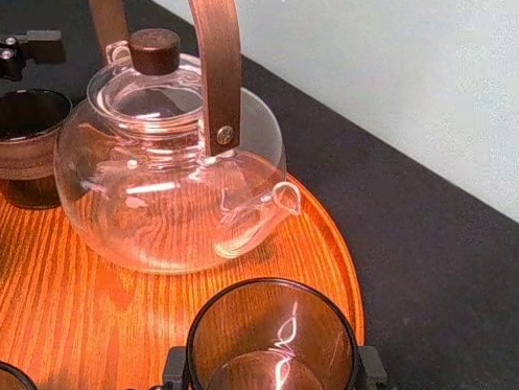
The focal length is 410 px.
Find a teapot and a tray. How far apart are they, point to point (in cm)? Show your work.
Teapot: pixel (173, 186), depth ≈ 21.4 cm
Tray: pixel (90, 325), depth ≈ 23.1 cm
Offset across the image ≈ 9.2 cm
Depth offset = 23.1 − 21.4 = 1.7 cm
Distance = √(offset across the image² + depth offset²) = √(9.2² + 1.7²) = 9.4 cm
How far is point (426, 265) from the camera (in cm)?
27.6
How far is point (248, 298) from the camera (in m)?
0.185
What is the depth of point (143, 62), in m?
0.213
